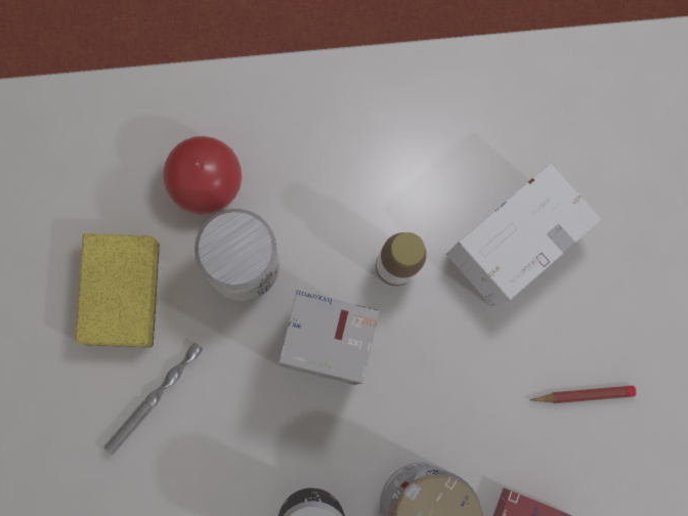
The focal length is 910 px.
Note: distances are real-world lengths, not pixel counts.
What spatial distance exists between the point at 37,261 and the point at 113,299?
0.337ft

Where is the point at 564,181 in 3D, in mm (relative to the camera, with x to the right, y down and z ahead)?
(210, -73, 874)

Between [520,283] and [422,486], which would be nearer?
[422,486]

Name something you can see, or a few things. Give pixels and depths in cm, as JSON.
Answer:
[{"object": "sponge", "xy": [117, 290], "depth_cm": 87.8}, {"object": "can", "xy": [238, 254], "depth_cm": 81.6}, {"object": "box", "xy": [329, 338], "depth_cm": 79.4}, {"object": "bottle", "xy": [400, 258], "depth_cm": 82.2}]

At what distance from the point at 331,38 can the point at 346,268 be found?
850 millimetres

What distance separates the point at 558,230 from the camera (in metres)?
0.866

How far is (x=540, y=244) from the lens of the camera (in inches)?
34.00

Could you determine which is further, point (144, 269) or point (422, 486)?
point (144, 269)

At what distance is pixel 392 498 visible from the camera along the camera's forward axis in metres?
0.804

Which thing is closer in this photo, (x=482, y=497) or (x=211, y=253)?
(x=211, y=253)

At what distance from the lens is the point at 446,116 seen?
958mm

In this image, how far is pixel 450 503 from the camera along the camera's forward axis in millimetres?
787

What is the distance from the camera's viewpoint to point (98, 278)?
0.879m

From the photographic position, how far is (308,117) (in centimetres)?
95.1

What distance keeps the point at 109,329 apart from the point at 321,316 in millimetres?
221

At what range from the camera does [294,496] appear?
2.814 feet

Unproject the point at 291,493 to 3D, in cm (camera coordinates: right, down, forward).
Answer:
(-5.2, 23.2, 89.4)

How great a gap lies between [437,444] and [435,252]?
193 mm
